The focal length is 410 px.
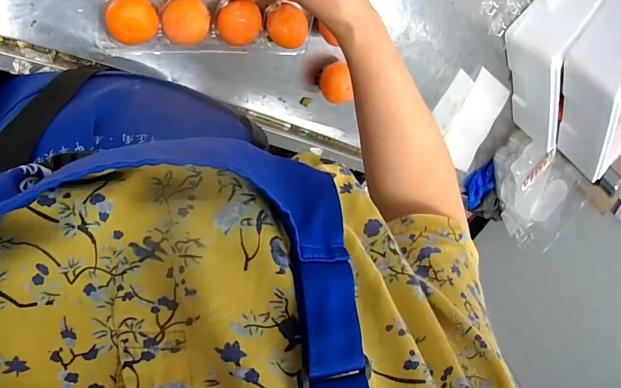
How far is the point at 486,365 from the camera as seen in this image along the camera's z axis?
0.204 metres

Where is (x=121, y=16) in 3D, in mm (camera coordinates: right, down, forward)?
(-161, -159, 306)

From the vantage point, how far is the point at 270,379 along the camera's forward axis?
0.488 feet

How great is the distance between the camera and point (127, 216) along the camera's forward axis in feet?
0.581

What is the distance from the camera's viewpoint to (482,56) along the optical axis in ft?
2.108

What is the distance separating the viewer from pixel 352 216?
10.97 inches

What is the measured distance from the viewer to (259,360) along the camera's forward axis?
15.2cm

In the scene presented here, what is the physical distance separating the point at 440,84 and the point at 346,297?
0.543 m

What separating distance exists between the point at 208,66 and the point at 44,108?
0.647ft

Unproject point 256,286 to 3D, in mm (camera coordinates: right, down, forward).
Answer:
(-22, 41, 174)

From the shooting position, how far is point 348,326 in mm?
168

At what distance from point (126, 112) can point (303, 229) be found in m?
0.149

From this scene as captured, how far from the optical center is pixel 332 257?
0.607ft

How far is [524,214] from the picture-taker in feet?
3.083

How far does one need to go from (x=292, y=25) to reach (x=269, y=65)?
3.26 inches

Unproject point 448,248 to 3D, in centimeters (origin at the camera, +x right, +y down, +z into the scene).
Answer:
(10.5, 4.1, 29.0)
